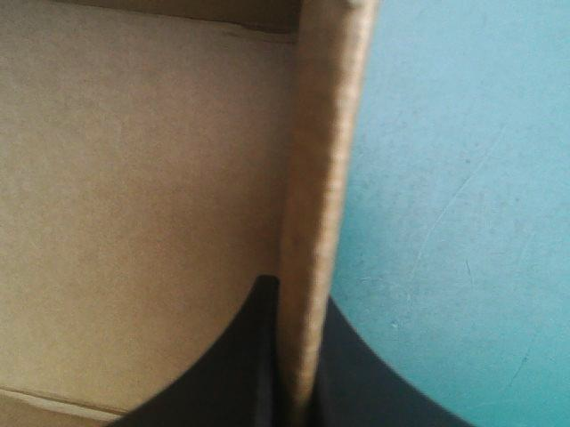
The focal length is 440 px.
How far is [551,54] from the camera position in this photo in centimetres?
21.8

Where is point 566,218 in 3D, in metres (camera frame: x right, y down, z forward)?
(0.141, 0.013, 0.221)

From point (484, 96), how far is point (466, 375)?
14.3cm

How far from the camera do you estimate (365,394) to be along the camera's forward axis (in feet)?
0.222

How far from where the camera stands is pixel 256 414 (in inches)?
2.41

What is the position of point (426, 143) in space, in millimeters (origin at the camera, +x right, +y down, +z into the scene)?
(72, -25, 223)

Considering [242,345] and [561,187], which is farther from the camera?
[561,187]

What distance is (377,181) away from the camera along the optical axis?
0.226 meters

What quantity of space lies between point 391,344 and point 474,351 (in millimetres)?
42

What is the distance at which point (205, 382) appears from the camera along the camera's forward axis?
0.071 metres

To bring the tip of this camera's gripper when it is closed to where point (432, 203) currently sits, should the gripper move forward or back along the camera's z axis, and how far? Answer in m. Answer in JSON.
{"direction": "forward", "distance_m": 0.102}

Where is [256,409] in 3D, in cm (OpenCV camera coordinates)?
(-0.4, 3.1, 6.3)

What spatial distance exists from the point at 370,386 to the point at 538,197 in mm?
191

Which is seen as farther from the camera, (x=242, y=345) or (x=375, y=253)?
(x=375, y=253)

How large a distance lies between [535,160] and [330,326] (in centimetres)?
17.8

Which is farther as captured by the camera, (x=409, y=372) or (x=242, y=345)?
(x=409, y=372)

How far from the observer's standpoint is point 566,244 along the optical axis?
0.222 m

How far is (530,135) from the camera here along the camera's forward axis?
22.0 cm

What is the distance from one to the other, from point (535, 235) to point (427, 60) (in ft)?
0.339

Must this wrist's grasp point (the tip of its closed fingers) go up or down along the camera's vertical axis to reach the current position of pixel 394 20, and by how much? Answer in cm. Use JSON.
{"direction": "up", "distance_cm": 11.9}

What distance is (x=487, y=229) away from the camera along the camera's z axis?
0.224 m

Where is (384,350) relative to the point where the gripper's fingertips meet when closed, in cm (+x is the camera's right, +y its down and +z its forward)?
(5.1, 5.0, 10.8)

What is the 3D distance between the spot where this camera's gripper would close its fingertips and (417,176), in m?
0.128

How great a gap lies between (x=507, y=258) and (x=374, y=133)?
9.2 cm

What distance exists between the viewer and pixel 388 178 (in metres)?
0.225
